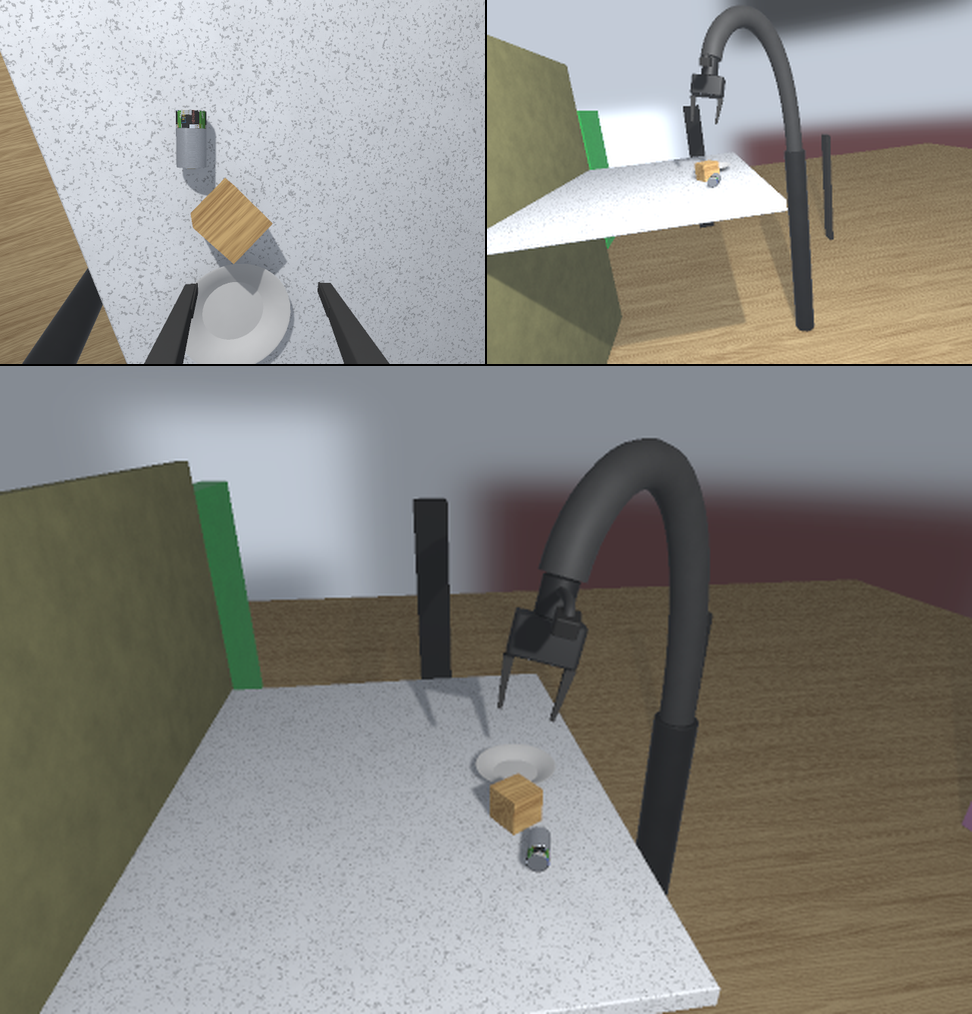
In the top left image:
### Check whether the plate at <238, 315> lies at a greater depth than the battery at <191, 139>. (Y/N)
Y

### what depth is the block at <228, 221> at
300 mm

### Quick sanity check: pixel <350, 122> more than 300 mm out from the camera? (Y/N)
Y

